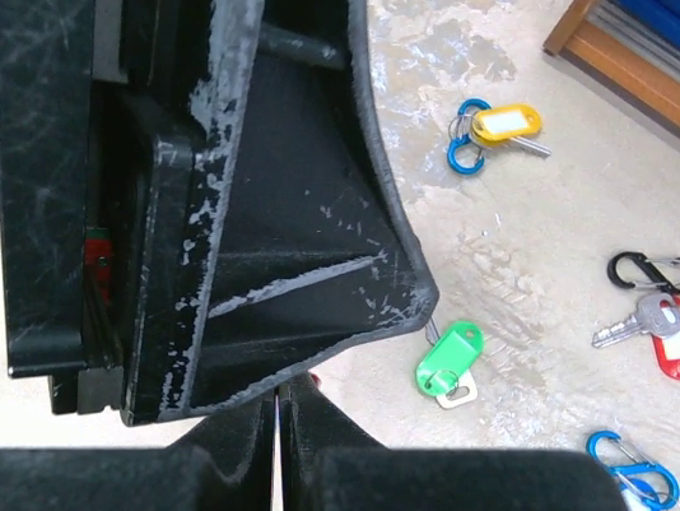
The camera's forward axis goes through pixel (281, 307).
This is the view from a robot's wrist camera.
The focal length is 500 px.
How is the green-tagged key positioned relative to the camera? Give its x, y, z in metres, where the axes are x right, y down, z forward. (0.099, 0.023, 0.281)
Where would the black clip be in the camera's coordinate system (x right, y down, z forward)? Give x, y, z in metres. (0.212, -0.026, 0.287)
